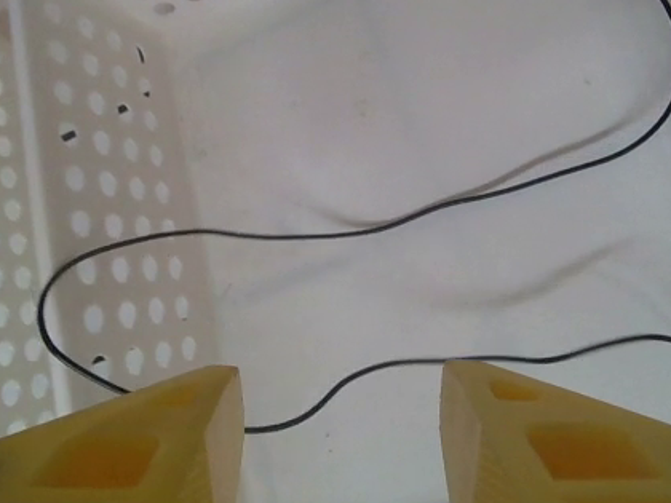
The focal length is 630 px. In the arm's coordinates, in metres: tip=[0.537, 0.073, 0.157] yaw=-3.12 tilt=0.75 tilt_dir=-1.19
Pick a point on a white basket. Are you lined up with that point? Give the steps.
White basket: pixel (234, 64)
Spot straight below the gripper: (462, 345)
Offset right in the image ≈ -0.086 m
Offset up in the image ≈ 0.114 m
Image right, in the arm's axes = (cos(yaw), sin(yaw)) = (cos(-3.12), sin(-3.12)) = (-1.000, -0.022)
Image up, in the arm's axes = (-sin(yaw), cos(yaw)) = (0.022, -1.000)
Move = offset right × image right + offset up × image up = -0.086 × (-1.000, -0.022) + 0.114 × (0.022, -1.000) = (0.089, -0.112) m
Target = tip + move = (0.537, 0.073) + (0.089, -0.112) = (0.626, -0.039) m
Distance to move = √(0.089² + (-0.112)²) = 0.143 m
Lined up (within 0.02 m)? 0.143 ≥ 0.02, so no
